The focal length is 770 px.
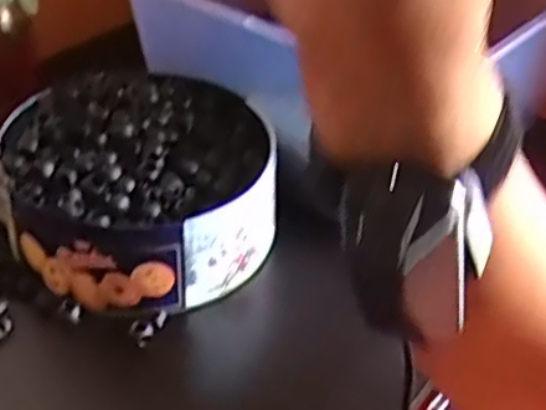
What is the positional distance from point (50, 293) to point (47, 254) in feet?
0.114

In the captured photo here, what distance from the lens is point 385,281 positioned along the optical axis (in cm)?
21.6

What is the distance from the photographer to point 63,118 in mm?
529

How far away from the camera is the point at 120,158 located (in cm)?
50.3

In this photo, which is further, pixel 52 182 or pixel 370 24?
pixel 52 182

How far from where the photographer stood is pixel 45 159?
491 mm

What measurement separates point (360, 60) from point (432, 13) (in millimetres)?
26

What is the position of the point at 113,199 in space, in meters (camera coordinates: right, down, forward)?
(-0.098, -0.003, 0.477)

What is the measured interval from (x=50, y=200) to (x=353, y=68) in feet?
0.987

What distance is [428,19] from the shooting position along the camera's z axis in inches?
7.66

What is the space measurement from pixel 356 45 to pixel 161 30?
39.0cm

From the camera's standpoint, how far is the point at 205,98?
22.82 inches

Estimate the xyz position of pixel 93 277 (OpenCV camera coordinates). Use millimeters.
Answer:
(-109, 44, 476)

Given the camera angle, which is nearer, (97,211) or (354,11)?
(354,11)

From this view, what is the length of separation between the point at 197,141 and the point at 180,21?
0.285 feet

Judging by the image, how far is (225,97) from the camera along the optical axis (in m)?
0.581

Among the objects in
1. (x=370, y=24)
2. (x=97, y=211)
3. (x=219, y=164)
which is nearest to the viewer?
(x=370, y=24)

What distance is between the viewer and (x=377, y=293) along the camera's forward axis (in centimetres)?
22.1

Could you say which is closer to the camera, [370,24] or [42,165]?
[370,24]

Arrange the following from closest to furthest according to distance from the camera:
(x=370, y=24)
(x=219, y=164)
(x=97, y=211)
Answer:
(x=370, y=24) → (x=97, y=211) → (x=219, y=164)

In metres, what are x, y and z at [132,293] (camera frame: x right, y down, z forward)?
(-0.088, 0.055, 0.484)

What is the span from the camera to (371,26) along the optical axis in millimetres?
202
